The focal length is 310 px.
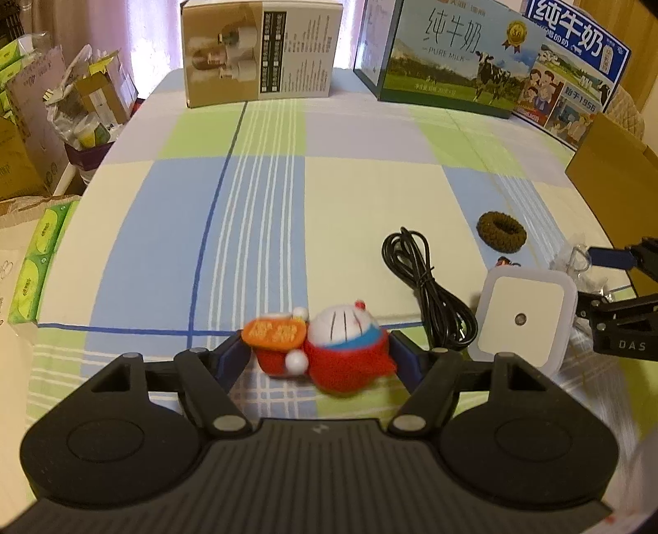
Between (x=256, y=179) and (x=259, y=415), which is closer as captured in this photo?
(x=259, y=415)

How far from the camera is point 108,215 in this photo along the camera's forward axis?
0.212 meters

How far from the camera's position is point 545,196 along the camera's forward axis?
0.307m

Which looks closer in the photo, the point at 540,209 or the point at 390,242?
the point at 390,242

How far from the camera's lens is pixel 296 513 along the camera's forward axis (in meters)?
0.036

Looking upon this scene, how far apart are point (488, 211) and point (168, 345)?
276 mm

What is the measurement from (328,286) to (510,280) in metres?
0.118

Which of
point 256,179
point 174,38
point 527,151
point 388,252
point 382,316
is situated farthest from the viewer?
point 174,38

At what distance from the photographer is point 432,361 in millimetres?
102

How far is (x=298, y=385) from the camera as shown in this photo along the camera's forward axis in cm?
15.9

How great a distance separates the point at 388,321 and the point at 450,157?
22.9 centimetres

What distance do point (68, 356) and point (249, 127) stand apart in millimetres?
274

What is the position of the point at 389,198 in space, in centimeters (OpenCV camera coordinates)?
(6.0, -5.5, 25.7)

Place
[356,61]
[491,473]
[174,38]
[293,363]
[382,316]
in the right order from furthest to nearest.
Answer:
[174,38] > [356,61] > [382,316] > [293,363] > [491,473]

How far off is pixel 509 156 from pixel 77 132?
0.968 metres

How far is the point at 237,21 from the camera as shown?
246mm

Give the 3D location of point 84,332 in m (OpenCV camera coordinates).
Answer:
(-0.156, 0.047, 0.154)

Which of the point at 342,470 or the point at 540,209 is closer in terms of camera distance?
the point at 342,470

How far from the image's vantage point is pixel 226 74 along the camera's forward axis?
0.296 meters

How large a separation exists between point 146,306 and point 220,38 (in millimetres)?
284

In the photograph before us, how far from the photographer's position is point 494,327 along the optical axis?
0.161 metres

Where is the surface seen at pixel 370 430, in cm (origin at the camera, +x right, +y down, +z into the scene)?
(1.1, 3.6, 5.8)

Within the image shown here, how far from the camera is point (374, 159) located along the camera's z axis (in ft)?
0.947
